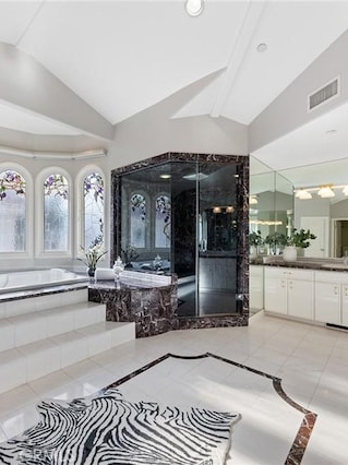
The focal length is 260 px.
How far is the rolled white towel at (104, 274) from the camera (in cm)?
397.5
